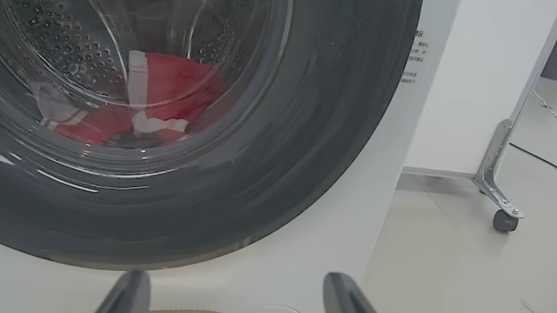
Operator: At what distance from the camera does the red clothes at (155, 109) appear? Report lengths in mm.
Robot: Approximately 458 mm.
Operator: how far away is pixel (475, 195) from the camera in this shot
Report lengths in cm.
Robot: Approximately 125.6 cm.
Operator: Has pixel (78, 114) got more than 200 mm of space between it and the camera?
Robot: Yes.
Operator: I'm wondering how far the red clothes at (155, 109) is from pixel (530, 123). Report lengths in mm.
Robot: Approximately 2013 mm.
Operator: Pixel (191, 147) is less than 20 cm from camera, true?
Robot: No.
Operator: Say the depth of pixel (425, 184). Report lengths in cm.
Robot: Approximately 126.8 cm.
